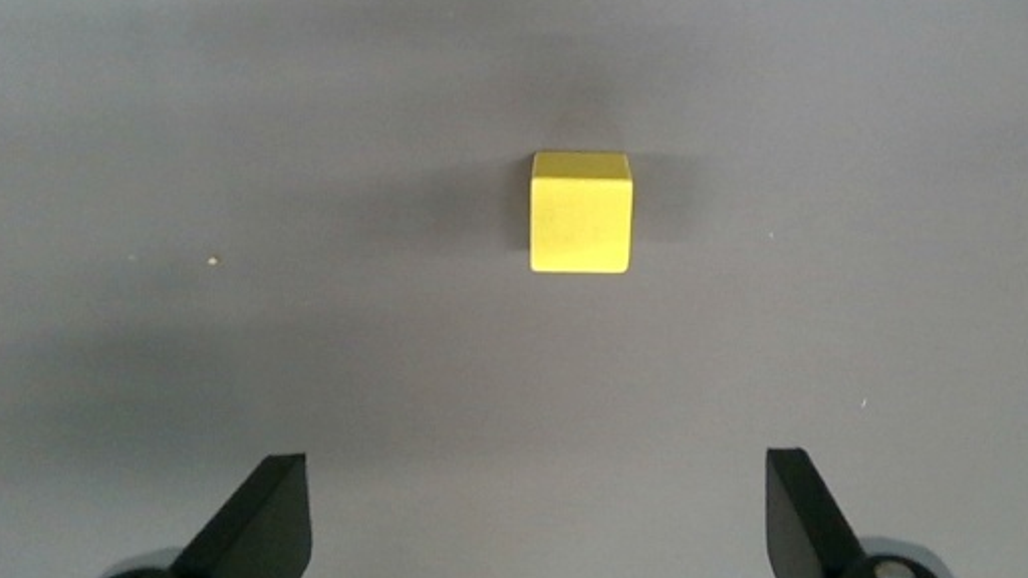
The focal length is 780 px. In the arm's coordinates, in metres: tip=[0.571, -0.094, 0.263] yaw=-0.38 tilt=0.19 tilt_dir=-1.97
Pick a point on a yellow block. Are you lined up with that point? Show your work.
Yellow block: pixel (581, 189)
Where the gripper would land: (565, 142)
Error right in the picture ≈ 0.009 m
Error up in the picture ≈ -0.012 m
Picture right, in the arm's axes = (cos(yaw), sin(yaw)) = (cos(-0.38), sin(-0.38)) = (0.929, -0.371)
Picture up, in the arm's axes = (-sin(yaw), cos(yaw)) = (0.371, 0.929)
Move = error right × picture right + error up × picture up = 0.009 × (0.929, -0.371) + (-0.012) × (0.371, 0.929) = (0.004, -0.014) m
Target = tip + move = (0.571, -0.094) + (0.004, -0.014) = (0.575, -0.108) m
Distance to move = √(0.004² + (-0.014)²) = 0.015 m
Lined up (within 0.02 m)? 0.015 < 0.02, so yes
